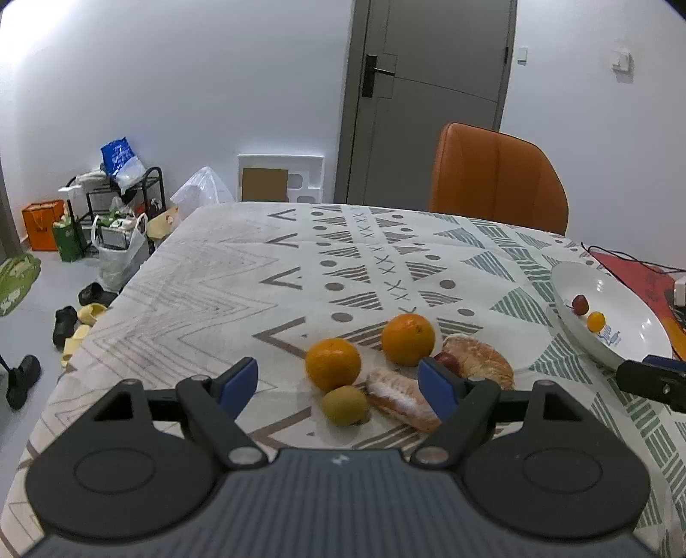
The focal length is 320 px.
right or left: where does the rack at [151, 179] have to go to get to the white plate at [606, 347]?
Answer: right
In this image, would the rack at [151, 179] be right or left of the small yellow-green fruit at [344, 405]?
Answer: left
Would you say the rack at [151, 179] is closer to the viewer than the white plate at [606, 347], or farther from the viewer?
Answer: farther
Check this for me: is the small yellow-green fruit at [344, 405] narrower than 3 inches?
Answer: yes
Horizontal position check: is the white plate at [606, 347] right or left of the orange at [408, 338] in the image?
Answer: right
